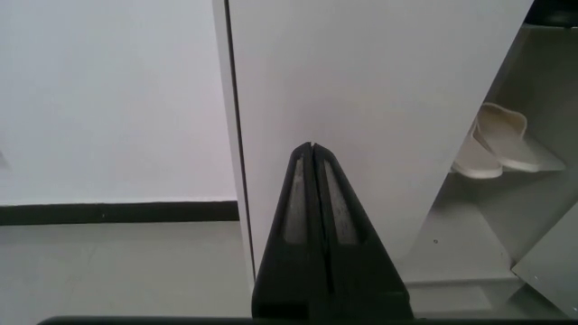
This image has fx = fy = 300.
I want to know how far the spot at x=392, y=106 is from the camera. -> 25.3 centimetres.
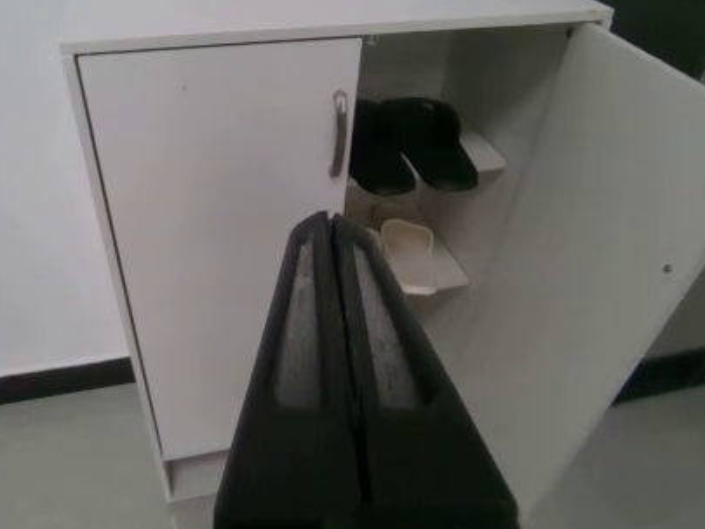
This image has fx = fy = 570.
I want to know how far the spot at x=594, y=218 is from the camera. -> 57.2 centimetres.
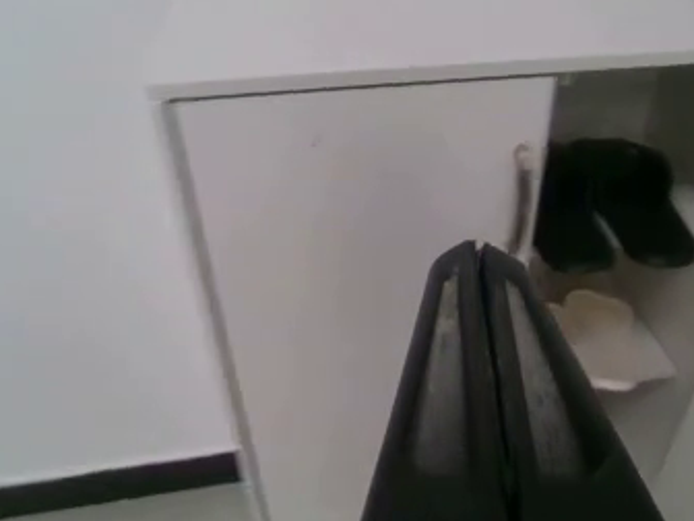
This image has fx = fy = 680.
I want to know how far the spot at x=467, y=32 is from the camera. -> 41.3 centimetres.
